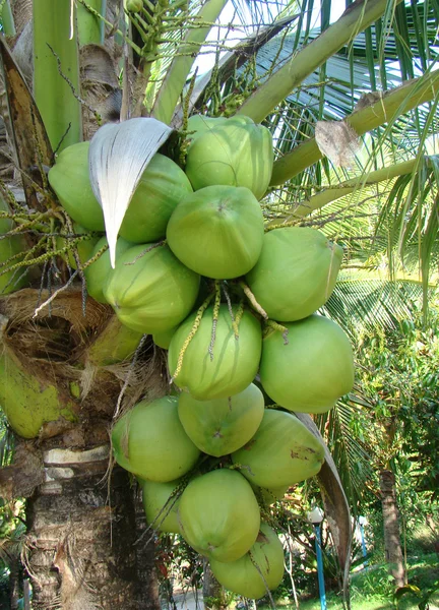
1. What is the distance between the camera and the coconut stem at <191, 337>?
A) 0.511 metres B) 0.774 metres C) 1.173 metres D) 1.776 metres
D)
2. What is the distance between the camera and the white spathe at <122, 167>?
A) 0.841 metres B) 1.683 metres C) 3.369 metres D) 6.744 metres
B)
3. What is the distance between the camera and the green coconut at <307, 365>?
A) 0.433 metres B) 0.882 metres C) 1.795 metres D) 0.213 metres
C)
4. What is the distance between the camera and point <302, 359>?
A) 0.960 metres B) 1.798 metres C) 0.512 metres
B)
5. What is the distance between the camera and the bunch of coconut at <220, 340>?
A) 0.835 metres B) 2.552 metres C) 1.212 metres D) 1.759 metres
D)
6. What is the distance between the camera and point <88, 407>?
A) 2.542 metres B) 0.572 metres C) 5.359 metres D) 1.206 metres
A)
